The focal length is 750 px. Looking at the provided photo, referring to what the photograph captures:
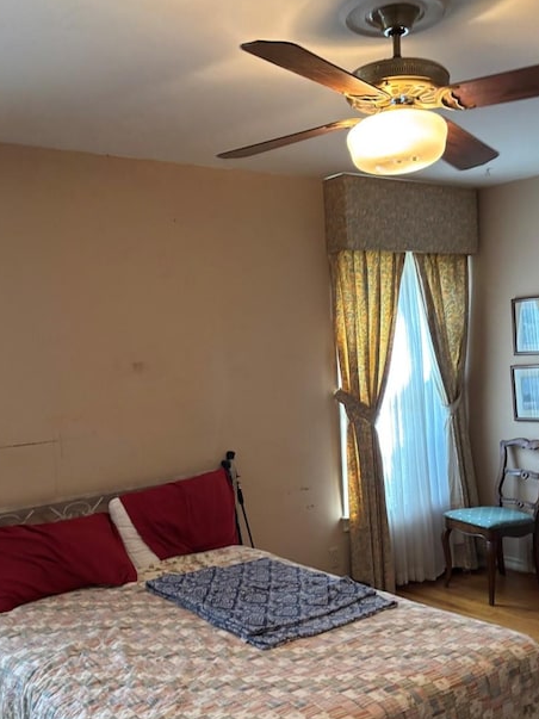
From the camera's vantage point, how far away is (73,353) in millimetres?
3715

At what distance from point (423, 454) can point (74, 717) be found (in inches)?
127

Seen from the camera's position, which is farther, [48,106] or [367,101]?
[48,106]

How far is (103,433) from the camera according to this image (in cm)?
378

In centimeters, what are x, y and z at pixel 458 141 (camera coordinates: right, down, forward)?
(64, -73, 255)

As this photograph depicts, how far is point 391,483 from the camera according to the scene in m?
4.80

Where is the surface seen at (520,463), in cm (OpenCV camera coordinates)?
(167, 69, 489)

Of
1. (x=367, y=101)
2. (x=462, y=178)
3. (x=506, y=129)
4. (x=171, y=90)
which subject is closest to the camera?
(x=367, y=101)

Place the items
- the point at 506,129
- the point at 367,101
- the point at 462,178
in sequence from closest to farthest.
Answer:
the point at 367,101 → the point at 506,129 → the point at 462,178

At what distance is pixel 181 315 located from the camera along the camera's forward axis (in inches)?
160

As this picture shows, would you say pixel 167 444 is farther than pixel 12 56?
Yes

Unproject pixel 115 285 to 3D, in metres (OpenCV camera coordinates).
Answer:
(-0.77, -0.37, 3.85)

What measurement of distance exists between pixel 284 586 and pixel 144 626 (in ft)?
2.09

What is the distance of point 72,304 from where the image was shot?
372 cm

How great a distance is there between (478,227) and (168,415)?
2.58m

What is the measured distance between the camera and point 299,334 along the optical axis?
178 inches

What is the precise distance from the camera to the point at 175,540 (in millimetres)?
3722

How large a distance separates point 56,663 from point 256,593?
89 centimetres

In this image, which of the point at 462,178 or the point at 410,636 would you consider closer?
the point at 410,636

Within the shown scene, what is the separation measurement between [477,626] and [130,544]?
173cm

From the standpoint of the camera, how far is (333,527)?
15.0 ft

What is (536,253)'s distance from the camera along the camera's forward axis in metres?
4.81

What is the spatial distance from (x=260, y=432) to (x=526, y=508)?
185 centimetres
